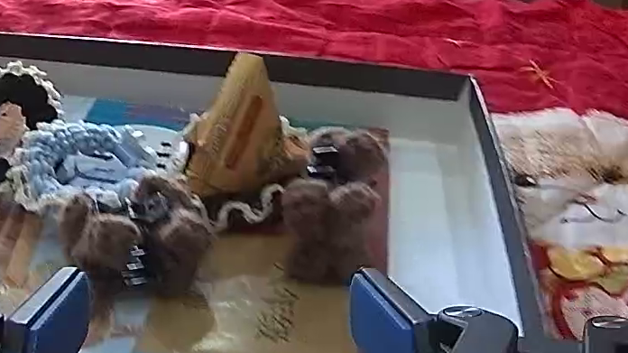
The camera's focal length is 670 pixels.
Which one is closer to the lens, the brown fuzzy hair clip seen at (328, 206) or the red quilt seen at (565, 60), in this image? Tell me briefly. The brown fuzzy hair clip is closer.
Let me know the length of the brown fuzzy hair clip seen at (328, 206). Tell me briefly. I'd say 59 millimeters.
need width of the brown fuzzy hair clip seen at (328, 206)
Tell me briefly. It measures about 32 millimeters.
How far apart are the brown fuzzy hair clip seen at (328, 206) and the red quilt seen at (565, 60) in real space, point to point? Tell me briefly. Approximately 304 millimeters.
